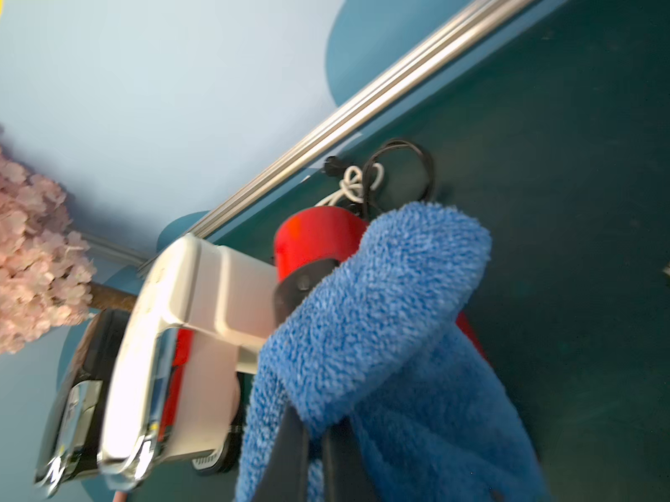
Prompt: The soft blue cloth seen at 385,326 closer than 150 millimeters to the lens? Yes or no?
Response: Yes

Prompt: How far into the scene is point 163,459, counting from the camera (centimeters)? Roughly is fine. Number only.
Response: 21

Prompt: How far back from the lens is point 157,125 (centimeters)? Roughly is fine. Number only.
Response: 49

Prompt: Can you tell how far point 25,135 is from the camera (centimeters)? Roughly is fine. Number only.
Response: 48

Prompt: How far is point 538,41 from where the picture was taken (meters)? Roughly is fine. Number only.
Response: 0.38

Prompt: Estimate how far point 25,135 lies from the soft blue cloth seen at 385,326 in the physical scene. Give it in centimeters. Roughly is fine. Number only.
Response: 77

